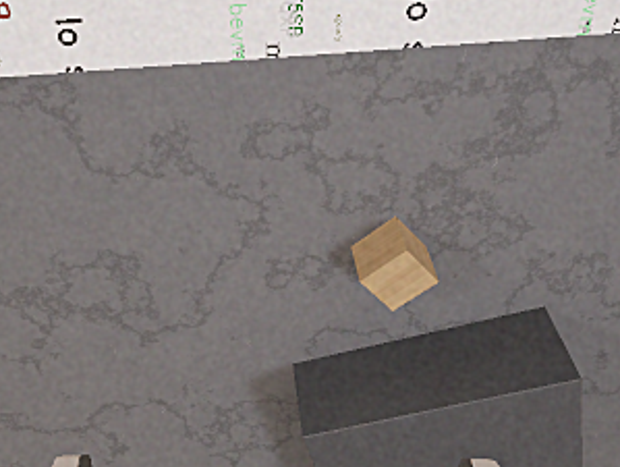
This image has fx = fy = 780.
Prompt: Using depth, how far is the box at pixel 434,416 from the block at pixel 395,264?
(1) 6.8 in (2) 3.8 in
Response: (2) 3.8 in

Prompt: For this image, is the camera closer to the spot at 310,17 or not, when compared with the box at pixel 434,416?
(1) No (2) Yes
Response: (2) Yes

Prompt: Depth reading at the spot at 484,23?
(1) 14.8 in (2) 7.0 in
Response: (1) 14.8 in

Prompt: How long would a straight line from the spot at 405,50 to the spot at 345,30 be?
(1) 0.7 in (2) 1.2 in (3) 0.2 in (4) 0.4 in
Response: (2) 1.2 in

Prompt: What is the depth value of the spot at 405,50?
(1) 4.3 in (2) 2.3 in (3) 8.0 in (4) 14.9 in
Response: (4) 14.9 in

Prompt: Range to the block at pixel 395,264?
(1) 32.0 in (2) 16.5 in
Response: (2) 16.5 in

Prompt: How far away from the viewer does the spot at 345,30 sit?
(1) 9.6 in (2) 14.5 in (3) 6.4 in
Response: (2) 14.5 in

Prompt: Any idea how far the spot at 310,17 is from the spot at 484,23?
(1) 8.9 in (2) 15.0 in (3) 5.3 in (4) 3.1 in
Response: (4) 3.1 in

